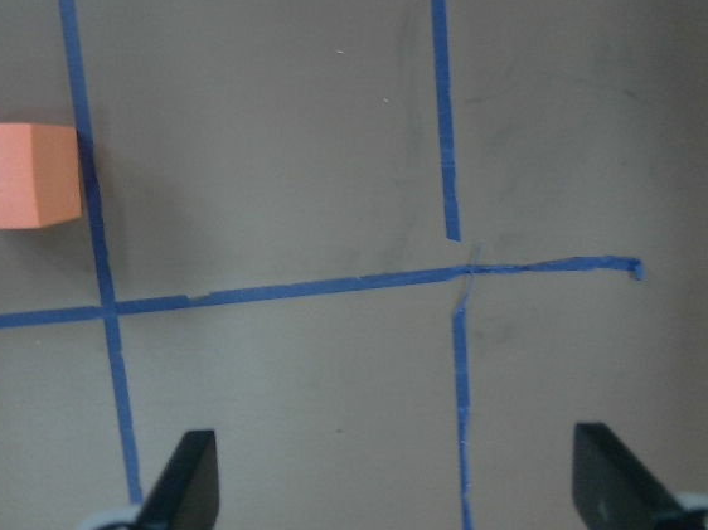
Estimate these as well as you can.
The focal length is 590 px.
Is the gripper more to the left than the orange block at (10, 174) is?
no

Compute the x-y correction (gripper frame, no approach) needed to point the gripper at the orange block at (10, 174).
left 8.2 in, up 2.8 in

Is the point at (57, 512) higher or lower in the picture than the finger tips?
lower

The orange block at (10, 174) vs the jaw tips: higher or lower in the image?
higher

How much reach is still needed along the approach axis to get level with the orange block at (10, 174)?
7.2 in

